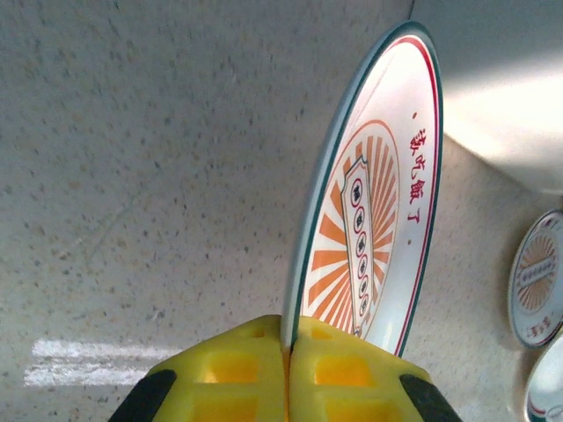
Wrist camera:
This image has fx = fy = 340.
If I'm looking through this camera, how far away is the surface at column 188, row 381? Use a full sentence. The z-distance from the camera to the surface at column 188, row 381 is 0.060 metres.
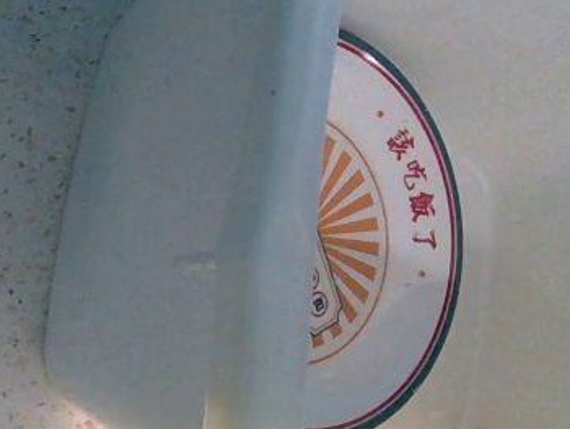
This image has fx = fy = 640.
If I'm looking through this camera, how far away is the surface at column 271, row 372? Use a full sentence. The z-distance from the camera to the surface at column 271, row 372 is 0.098 metres.
